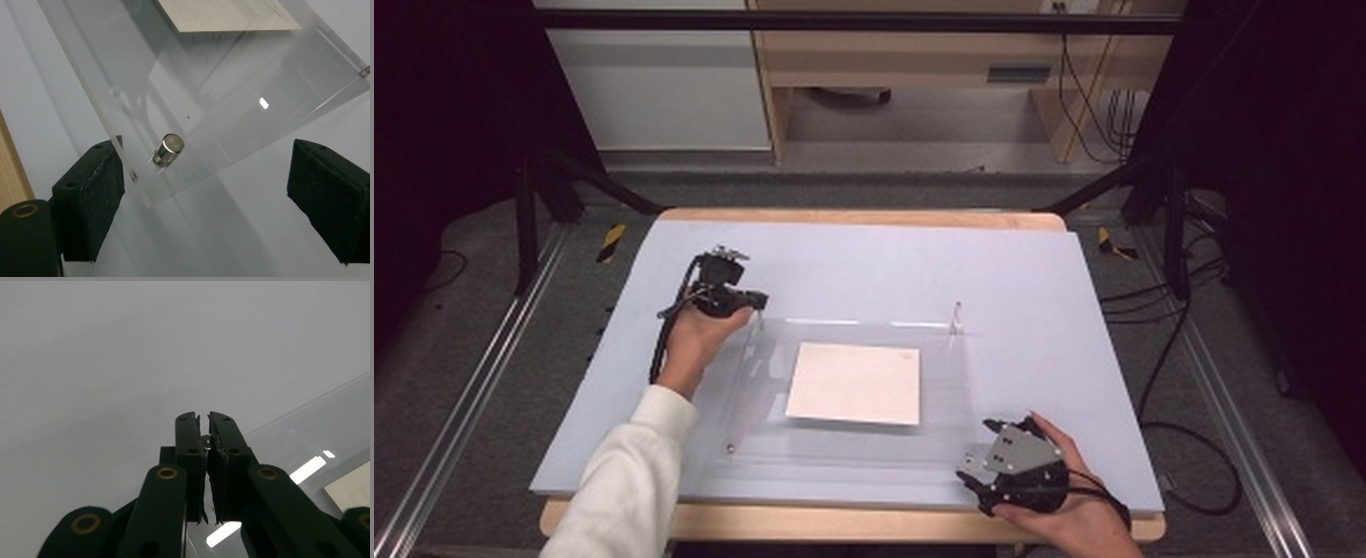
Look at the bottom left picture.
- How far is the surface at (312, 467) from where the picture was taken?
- 15.9 centimeters
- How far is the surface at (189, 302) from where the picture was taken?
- 20.2 centimeters
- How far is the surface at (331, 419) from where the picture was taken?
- 17.5 centimeters
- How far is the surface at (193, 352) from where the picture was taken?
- 18.3 centimeters
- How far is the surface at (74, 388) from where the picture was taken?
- 16.0 centimeters
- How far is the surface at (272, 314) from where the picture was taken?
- 20.8 centimeters
